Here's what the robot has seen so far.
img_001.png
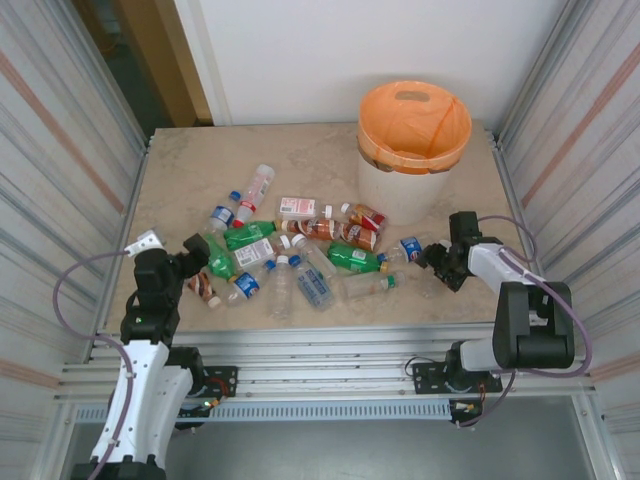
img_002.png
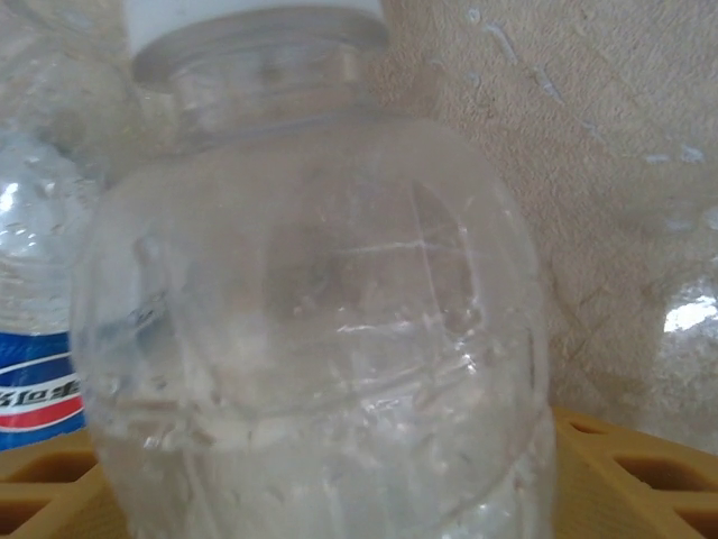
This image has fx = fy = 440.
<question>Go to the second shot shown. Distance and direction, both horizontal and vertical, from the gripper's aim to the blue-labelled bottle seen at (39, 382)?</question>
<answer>I'd say 61 mm to the left and 15 mm up.</answer>
